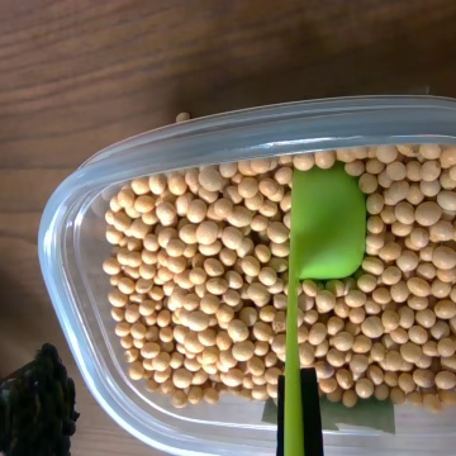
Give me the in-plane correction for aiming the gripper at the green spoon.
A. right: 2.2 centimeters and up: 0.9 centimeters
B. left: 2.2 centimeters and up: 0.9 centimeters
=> A
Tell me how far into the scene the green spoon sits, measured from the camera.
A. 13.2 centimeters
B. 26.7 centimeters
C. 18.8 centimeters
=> A
